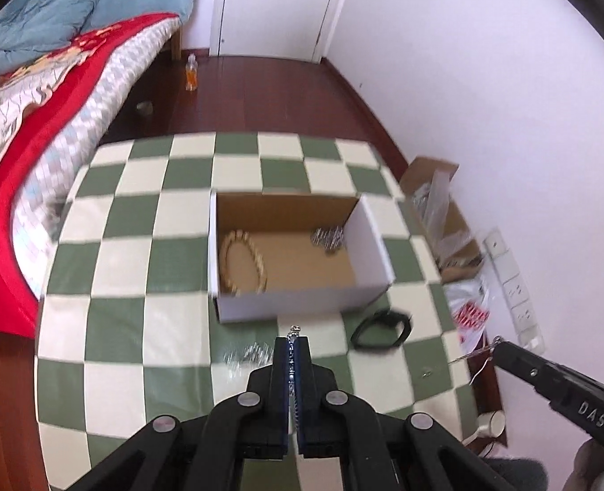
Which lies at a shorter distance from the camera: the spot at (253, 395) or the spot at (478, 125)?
The spot at (253, 395)
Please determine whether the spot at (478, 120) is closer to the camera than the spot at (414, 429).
No
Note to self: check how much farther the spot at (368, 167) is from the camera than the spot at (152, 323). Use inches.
9.3 in
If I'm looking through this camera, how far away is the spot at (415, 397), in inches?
10.8 in
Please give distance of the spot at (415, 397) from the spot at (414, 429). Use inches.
10.9 in
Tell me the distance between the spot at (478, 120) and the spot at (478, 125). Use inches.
0.9 in
